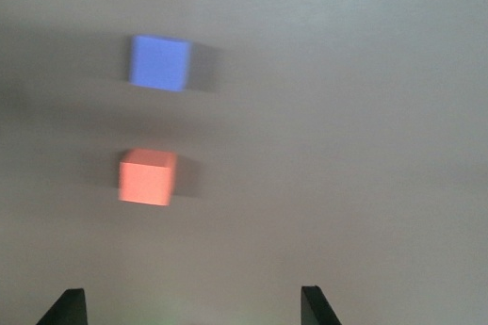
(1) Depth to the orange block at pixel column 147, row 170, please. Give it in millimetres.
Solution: 499 mm
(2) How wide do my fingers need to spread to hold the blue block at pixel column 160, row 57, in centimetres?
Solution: 6.9 cm
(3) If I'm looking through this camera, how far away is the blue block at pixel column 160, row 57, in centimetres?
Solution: 44.3 cm
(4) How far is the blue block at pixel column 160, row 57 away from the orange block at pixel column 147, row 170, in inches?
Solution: 6.0 in
